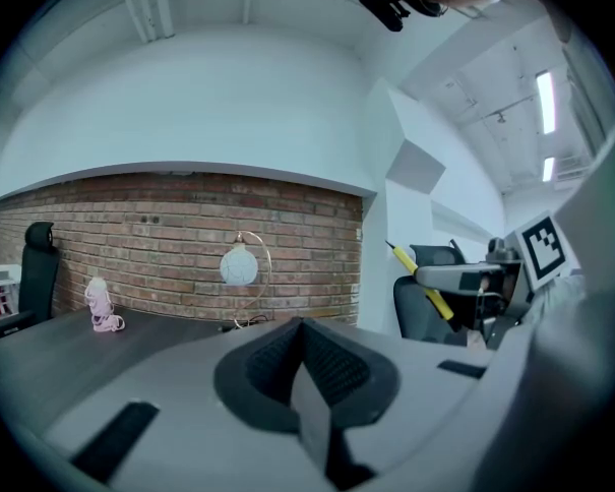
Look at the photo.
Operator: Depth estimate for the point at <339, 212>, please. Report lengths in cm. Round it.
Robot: I'd say 81 cm.
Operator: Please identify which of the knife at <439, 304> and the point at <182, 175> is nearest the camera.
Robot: Should be the knife at <439, 304>.
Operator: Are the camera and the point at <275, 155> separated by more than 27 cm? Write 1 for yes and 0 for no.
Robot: 1
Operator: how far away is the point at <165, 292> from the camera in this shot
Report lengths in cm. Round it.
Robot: It's about 53 cm away.
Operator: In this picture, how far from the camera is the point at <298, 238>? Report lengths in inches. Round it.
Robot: I'd estimate 29 in.
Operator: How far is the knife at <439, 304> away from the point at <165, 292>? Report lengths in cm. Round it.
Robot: I get 90 cm.
